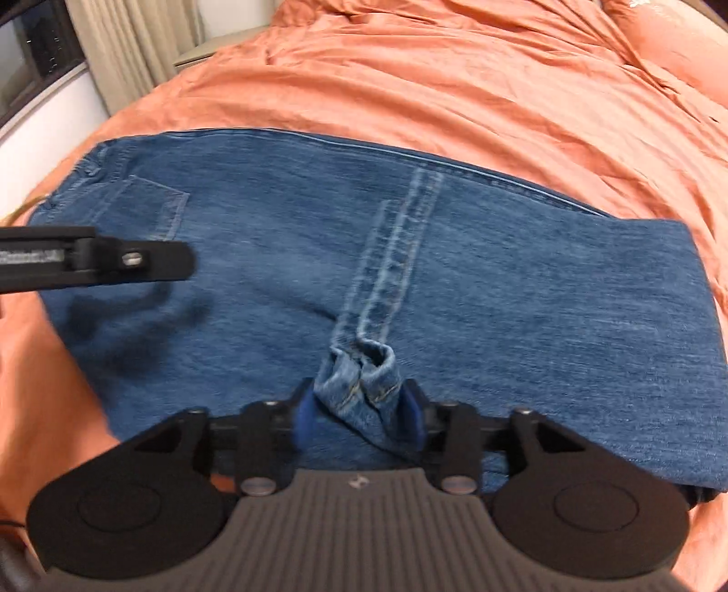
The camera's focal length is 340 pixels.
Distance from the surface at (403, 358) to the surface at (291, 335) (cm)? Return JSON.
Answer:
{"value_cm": 5.9}
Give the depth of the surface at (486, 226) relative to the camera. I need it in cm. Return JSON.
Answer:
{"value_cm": 21.9}
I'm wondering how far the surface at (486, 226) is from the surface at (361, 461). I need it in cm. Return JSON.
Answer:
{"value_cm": 17.2}
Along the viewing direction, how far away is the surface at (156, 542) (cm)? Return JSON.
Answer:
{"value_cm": 3.6}
